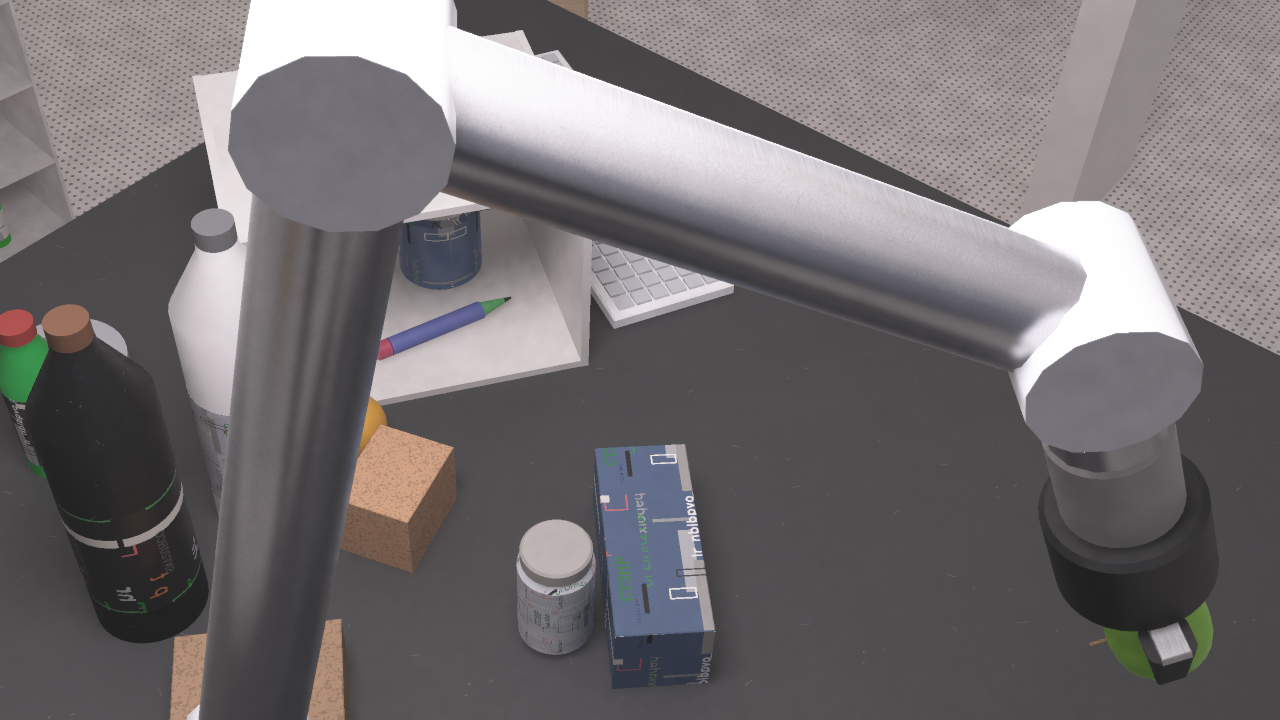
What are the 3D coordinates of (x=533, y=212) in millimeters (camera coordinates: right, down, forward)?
(-40, -55, 571)

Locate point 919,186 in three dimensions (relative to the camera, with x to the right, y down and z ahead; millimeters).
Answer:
(301, -187, 1634)

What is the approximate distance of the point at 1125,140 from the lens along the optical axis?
2857 mm

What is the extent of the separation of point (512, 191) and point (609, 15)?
2831mm

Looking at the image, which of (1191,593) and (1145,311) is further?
(1191,593)

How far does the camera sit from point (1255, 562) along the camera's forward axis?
129.7 centimetres

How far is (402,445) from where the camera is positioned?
1.256 m

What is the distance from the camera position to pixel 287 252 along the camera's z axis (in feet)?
1.887

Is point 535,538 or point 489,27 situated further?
point 489,27

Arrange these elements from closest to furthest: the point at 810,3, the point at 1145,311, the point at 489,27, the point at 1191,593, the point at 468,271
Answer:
the point at 1145,311 < the point at 1191,593 < the point at 468,271 < the point at 489,27 < the point at 810,3

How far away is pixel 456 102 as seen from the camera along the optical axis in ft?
1.765

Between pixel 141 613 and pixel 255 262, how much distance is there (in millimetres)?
659

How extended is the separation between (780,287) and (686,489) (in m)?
0.636

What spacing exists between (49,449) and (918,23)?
2643 mm

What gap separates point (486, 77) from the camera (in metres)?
0.544

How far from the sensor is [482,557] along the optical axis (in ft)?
4.147

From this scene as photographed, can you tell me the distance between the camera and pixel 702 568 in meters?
1.176
